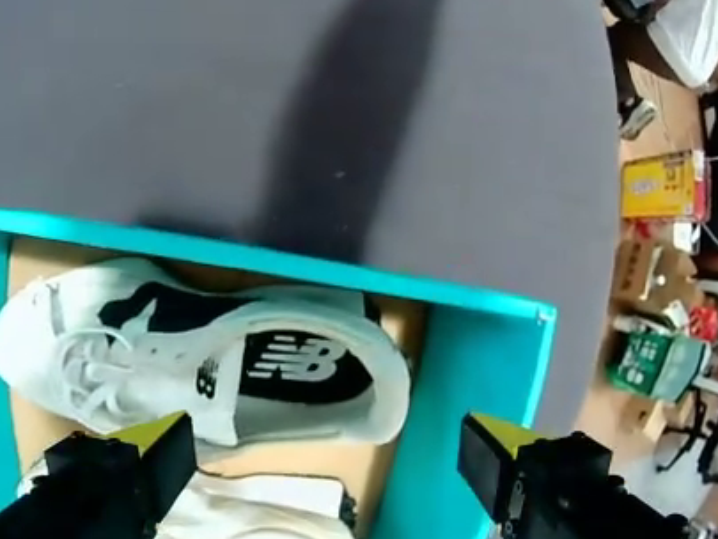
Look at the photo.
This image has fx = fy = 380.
**Let me check the distance from pixel (429, 429) to the pale shoe located at (210, 366).**
approx 6.7 inches

**depth check: pixel (348, 339) vs pixel (431, 156), which is farther**
Pixel (431, 156), I'd say.

**Quick one: depth of pixel (128, 359)?**
Maybe 6.3 inches.

**Estimate the true distance between pixel (321, 374) and pixel (245, 192).**
Straight line: 5.6 inches.

